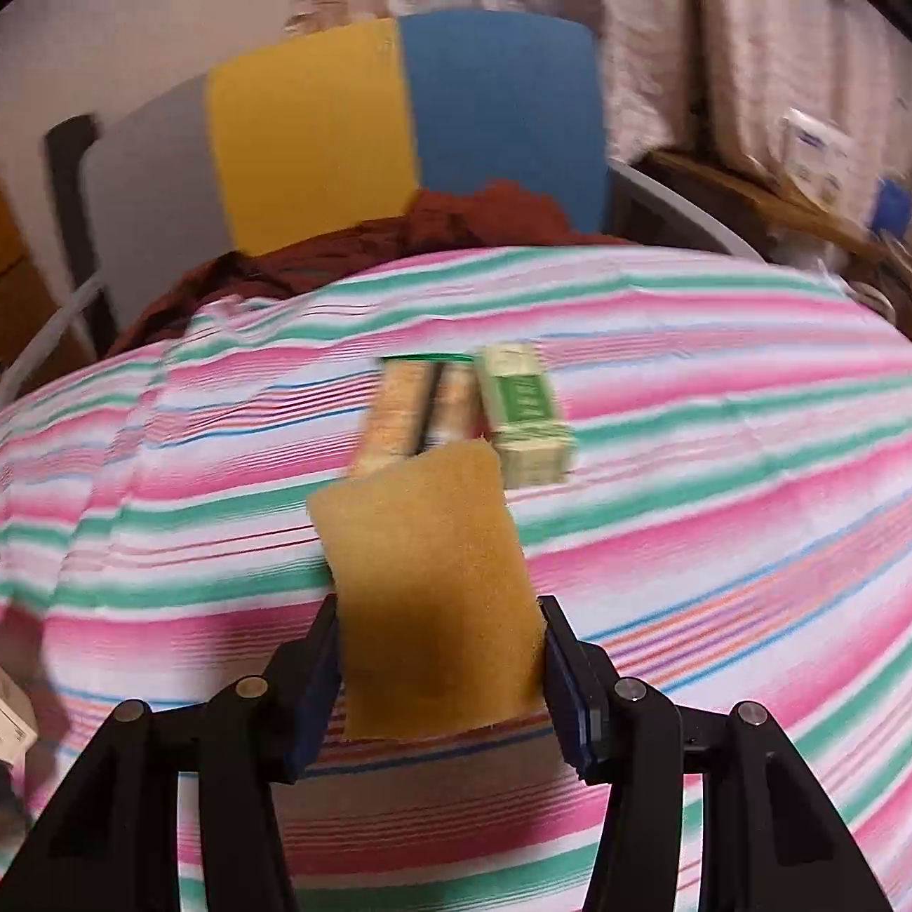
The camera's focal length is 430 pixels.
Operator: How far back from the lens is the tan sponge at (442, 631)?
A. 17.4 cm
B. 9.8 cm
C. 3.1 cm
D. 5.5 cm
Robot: B
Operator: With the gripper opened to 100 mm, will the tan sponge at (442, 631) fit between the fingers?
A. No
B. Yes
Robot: B
